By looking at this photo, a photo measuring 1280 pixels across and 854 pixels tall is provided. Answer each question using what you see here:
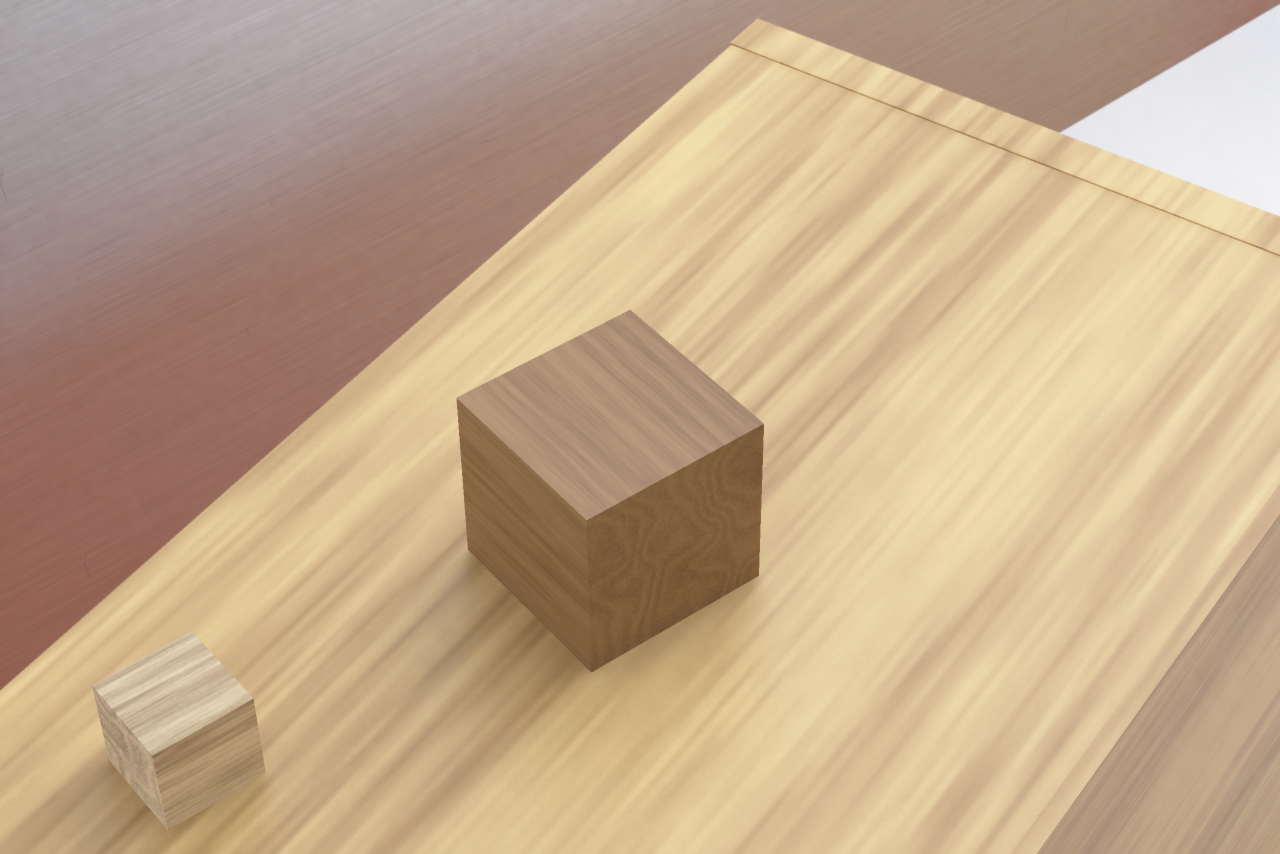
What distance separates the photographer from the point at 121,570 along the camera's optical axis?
1.125 m

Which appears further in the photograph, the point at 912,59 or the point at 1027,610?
the point at 912,59

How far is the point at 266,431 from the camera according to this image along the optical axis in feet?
3.741

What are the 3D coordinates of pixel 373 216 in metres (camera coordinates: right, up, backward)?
(-0.113, 0.089, -1.113)

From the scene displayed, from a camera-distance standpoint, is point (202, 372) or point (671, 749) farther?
point (202, 372)

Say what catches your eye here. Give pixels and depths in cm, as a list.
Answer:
- block (180,729): 50.0 cm

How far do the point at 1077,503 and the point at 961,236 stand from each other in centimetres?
9.4

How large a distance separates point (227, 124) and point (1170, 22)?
643 mm

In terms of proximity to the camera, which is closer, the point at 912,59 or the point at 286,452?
the point at 286,452

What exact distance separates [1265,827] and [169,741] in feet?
1.129

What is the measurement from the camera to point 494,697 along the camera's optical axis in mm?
535

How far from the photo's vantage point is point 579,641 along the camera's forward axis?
537 millimetres

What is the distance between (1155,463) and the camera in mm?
583

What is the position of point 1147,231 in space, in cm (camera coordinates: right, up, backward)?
(12.4, 4.8, -64.2)

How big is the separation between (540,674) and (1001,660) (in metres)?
0.095

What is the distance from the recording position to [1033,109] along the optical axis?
141.9 cm

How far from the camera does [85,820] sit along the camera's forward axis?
512 millimetres

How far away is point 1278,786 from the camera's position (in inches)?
27.91
